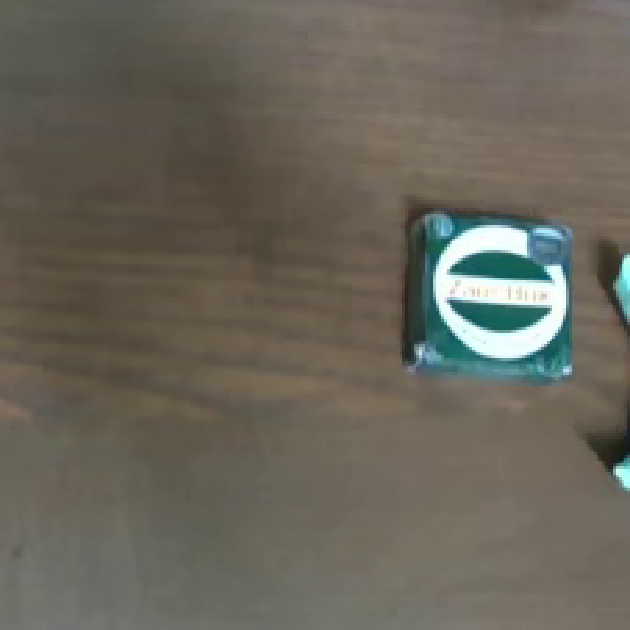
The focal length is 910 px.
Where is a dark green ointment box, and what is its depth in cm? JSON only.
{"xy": [487, 259], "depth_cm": 37.0}
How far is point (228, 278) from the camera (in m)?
0.385
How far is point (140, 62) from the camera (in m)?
0.396
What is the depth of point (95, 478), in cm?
36.6
